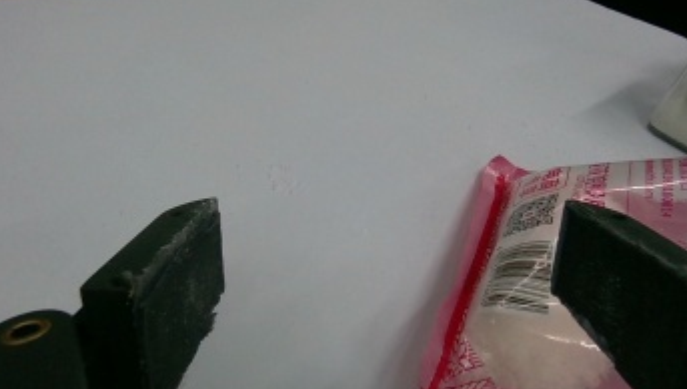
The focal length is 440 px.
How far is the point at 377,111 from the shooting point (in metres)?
0.28

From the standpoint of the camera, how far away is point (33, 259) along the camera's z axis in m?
0.17

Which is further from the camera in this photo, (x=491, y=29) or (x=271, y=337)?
(x=491, y=29)

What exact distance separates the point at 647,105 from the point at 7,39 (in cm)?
48.2

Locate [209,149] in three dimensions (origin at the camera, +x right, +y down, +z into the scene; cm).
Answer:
(-7.1, -2.4, 23.2)

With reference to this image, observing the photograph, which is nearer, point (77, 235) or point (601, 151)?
point (77, 235)

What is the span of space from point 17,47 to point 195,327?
0.28 metres

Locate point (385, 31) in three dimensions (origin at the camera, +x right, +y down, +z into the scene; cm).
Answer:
(3.7, -14.4, 38.4)

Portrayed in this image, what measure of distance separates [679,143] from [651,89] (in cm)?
11.0

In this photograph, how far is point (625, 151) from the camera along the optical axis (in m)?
0.30

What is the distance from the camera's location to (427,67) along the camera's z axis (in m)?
0.35

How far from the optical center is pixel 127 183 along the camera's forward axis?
20.5 centimetres

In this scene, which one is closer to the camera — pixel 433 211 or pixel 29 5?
pixel 433 211

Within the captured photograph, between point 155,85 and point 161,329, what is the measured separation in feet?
0.76

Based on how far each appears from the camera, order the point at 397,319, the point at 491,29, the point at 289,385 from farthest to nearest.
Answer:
1. the point at 491,29
2. the point at 397,319
3. the point at 289,385

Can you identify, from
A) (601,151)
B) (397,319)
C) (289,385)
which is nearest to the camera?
(289,385)

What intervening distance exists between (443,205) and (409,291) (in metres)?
0.06

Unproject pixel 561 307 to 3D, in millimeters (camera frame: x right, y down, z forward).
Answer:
(70, 37, 138)

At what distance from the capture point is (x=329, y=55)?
0.33 meters

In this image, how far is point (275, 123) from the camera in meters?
0.26

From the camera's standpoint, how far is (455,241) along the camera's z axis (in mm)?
210

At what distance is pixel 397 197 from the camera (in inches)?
8.88
